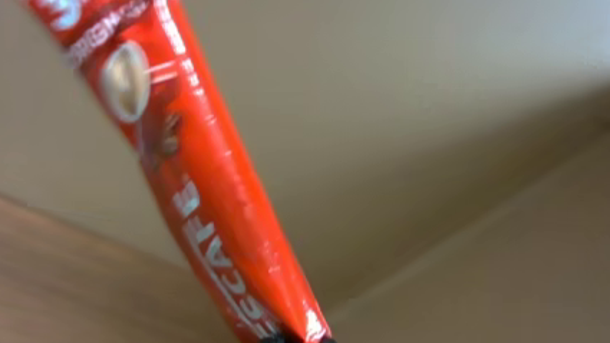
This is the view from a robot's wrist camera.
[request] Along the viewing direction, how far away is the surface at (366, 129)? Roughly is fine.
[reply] Close to 617 millimetres.
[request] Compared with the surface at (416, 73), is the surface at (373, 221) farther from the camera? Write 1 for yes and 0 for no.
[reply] 1
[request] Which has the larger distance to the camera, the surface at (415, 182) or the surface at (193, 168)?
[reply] That would be the surface at (415, 182).
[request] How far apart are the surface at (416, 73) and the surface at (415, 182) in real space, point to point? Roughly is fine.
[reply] approx 196 millimetres
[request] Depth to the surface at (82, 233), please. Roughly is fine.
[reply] That's 601 millimetres.
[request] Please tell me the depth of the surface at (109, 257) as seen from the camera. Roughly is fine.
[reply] Estimated at 614 millimetres.
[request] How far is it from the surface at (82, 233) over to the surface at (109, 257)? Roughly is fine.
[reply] About 48 millimetres apart.
